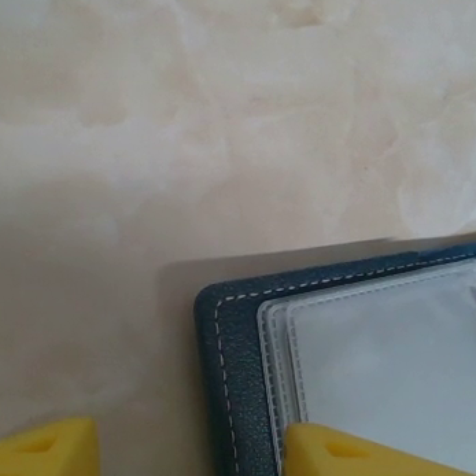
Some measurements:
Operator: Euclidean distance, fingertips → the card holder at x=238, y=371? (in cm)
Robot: The gap is 1.8 centimeters.
